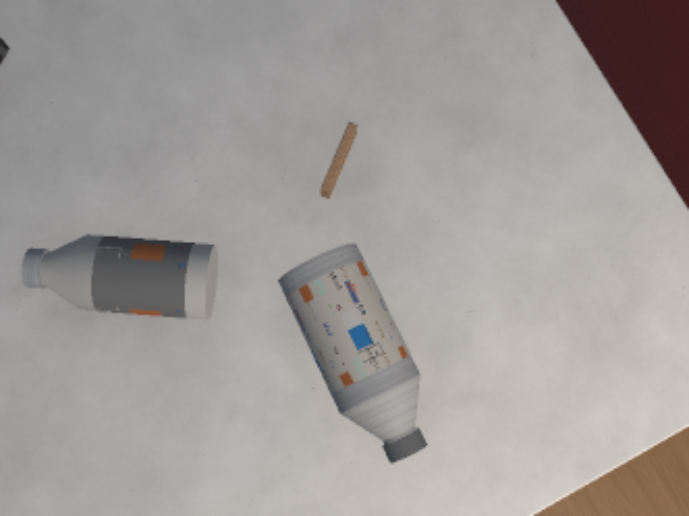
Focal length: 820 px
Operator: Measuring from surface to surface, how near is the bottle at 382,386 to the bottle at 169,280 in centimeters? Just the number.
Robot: 5.0
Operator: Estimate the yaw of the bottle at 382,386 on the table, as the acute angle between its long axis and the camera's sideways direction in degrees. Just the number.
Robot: 64
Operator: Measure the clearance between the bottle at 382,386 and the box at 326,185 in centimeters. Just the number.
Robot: 4.8
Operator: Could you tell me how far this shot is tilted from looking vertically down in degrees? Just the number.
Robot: 10
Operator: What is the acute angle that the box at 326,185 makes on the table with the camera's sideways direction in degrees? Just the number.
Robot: 68
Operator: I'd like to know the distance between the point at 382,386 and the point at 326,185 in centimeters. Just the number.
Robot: 16.5
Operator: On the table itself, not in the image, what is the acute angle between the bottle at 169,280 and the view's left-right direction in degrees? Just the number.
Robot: 4
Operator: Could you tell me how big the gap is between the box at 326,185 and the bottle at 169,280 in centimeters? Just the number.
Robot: 9.2
